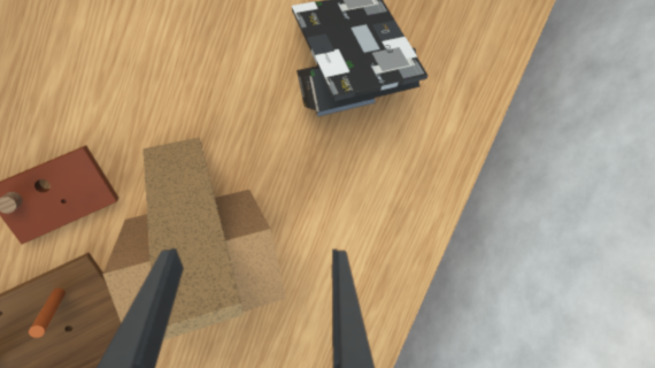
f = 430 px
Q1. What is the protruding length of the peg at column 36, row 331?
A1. 0.06 m

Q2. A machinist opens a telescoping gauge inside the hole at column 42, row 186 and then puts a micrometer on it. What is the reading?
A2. 0.01 m

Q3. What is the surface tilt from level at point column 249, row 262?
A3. 0 degrees

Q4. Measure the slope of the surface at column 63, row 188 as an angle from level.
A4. 0 degrees

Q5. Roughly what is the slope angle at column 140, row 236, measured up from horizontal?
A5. 90 degrees

